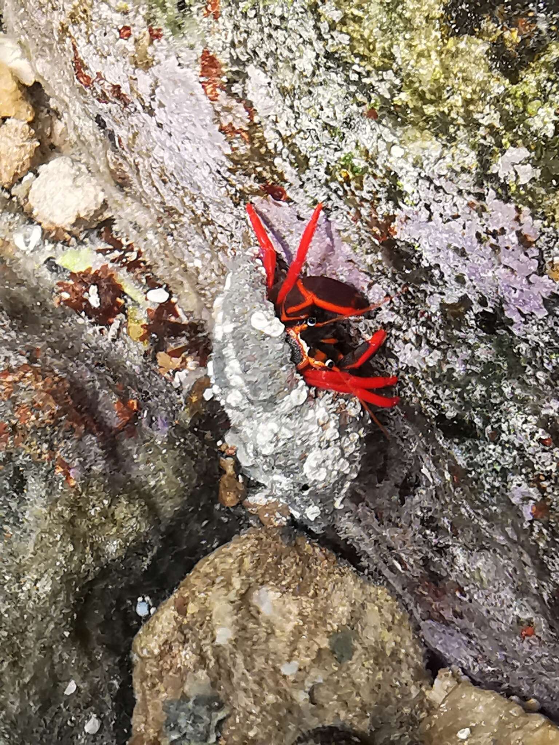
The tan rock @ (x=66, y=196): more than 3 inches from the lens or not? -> Yes.
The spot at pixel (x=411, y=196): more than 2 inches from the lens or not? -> Yes.
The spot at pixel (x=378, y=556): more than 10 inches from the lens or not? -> No.
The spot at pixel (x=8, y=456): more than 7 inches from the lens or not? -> No.
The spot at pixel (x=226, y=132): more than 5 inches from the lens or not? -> No.
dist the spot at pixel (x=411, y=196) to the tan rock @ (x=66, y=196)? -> 5.2 centimetres.
